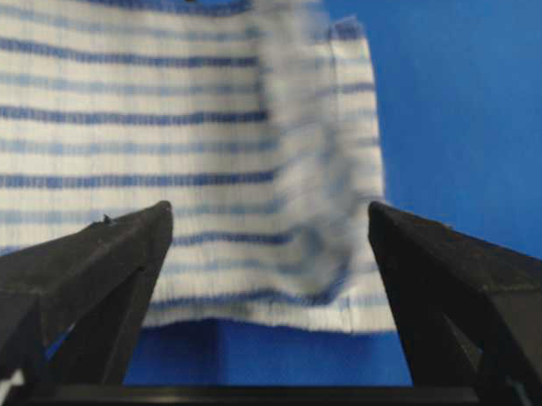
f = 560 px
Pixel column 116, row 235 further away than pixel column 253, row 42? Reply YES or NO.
NO
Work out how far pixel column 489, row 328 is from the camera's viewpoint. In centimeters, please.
9.0
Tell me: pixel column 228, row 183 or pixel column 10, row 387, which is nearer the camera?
pixel column 10, row 387
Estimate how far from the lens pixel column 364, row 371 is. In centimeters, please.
20.2
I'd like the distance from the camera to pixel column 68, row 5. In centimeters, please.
21.8
